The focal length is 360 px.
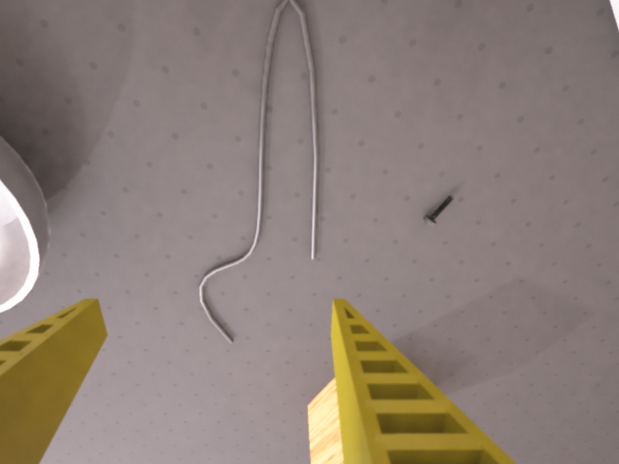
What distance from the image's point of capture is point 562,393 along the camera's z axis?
316 mm

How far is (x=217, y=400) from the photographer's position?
29.6 centimetres

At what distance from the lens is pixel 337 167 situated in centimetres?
17.8

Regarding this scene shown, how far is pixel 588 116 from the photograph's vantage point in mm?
170

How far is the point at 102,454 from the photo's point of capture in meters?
0.341

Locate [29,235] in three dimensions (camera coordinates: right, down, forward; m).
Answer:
(-0.113, 0.001, 0.140)

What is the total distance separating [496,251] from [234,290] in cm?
16.1

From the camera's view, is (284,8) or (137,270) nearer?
(284,8)

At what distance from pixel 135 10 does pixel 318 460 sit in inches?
11.60

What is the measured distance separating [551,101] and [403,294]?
131mm

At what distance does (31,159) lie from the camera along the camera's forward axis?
0.165m

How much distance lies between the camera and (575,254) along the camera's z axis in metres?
0.222

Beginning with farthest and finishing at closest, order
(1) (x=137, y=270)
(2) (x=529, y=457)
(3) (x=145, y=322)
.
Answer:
(2) (x=529, y=457)
(3) (x=145, y=322)
(1) (x=137, y=270)

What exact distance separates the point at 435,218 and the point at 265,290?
0.110 meters

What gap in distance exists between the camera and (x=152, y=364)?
0.263 metres

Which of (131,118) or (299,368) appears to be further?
(299,368)

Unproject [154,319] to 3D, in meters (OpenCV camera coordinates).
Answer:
(-0.104, 0.059, 0.235)
